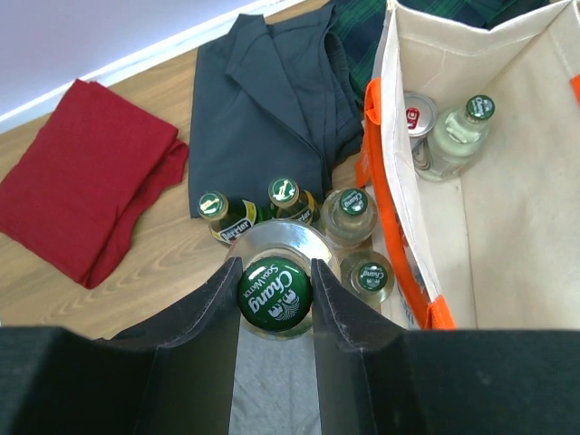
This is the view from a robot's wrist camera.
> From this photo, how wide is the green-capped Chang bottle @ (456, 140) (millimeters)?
59 mm
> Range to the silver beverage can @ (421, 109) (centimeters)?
39.0 cm
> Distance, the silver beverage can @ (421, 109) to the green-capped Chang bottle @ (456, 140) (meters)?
0.051 m
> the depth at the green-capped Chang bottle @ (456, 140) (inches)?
15.4 in
